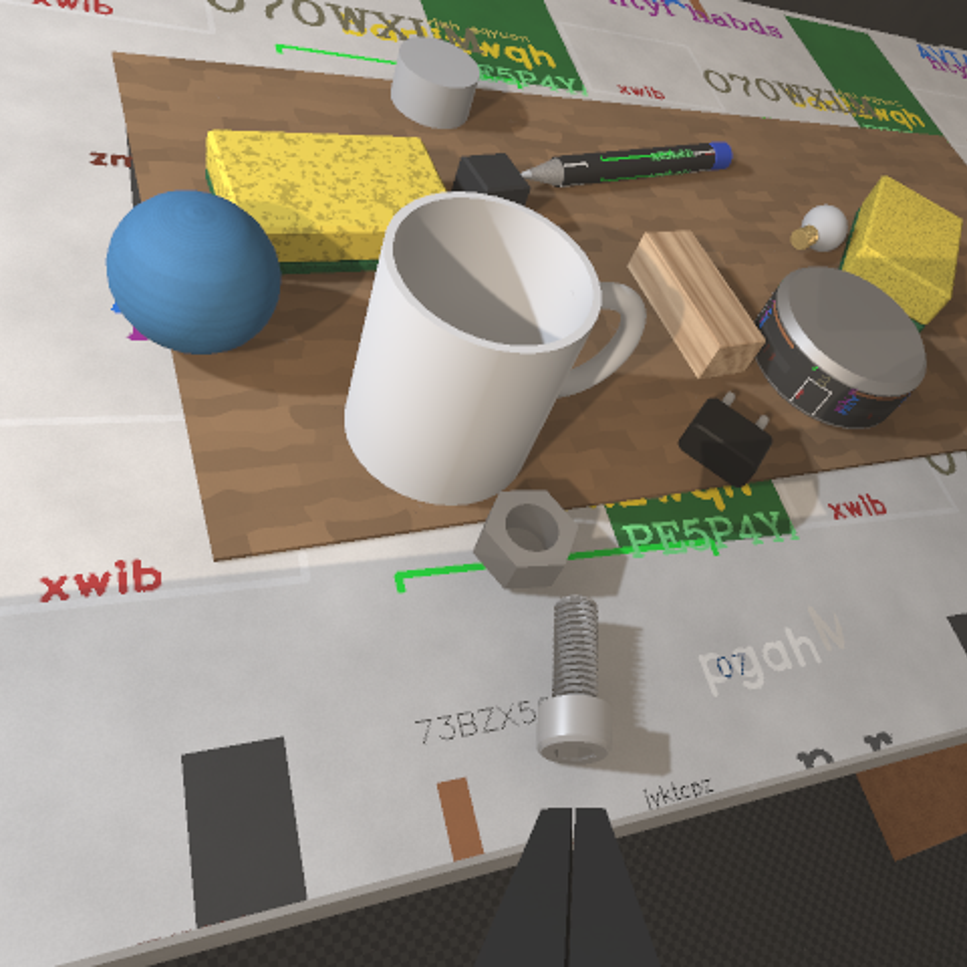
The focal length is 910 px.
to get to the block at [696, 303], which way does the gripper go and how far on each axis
Right: 2 inches, then up: 3 inches, then forward: 14 inches.
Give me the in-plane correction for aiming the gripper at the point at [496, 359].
Left: 1 inch, then up: 2 inches.
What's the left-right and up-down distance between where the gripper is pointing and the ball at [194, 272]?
Left: 5 inches, then up: 3 inches.
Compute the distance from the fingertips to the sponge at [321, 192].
13 inches.
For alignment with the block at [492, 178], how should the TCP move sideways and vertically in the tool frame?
Left: 2 inches, then up: 5 inches.
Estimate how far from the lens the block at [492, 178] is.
17 inches.
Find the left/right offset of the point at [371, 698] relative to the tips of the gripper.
Left: 3 inches.
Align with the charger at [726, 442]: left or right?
Right.
